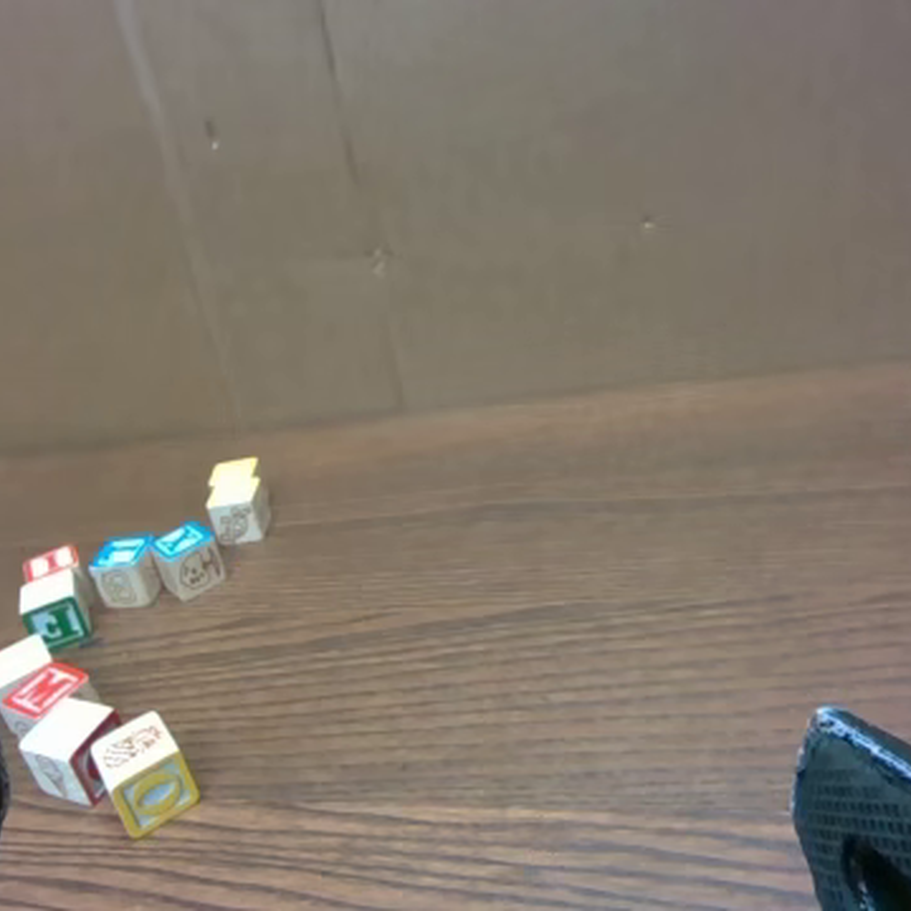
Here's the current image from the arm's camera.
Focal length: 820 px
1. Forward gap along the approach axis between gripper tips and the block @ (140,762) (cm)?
17.0 cm
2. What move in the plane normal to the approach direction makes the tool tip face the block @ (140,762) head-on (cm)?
10.1 cm left, 17.4 cm down
